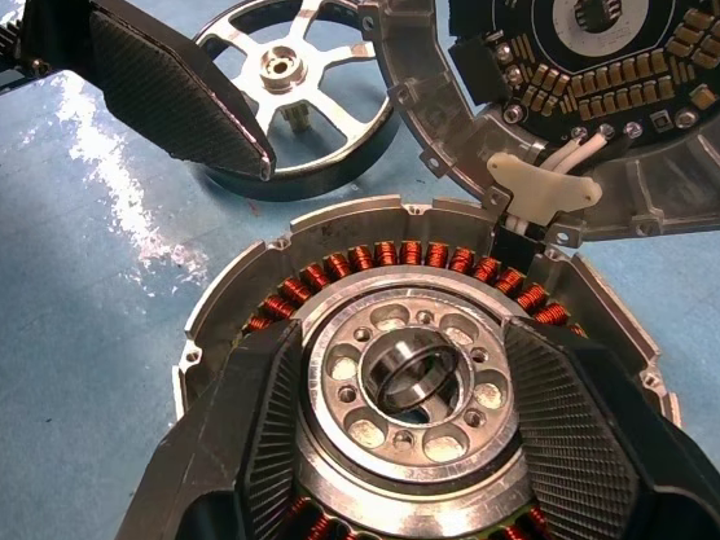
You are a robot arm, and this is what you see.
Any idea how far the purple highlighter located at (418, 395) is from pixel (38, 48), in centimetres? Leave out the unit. no purple highlighter in this image
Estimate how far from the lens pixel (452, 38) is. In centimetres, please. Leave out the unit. 10.9
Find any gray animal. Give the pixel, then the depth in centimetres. not in view
